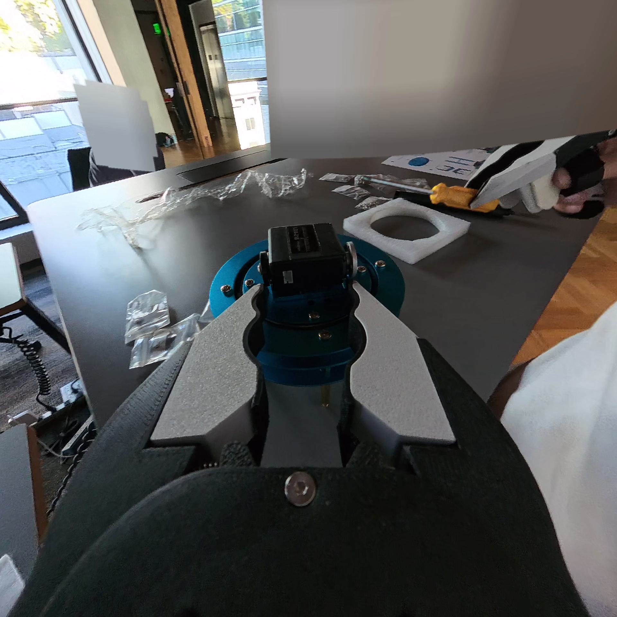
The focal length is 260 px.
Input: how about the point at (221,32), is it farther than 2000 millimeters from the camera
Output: Yep
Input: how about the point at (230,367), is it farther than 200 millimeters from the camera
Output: Nope
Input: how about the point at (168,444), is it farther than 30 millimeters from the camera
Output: Yep
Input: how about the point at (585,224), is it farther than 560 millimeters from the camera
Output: Nope
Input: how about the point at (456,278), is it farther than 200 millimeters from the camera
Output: Yep
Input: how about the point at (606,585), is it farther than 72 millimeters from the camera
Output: Yep
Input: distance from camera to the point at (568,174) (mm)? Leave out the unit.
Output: 226
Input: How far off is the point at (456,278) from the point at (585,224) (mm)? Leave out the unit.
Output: 231
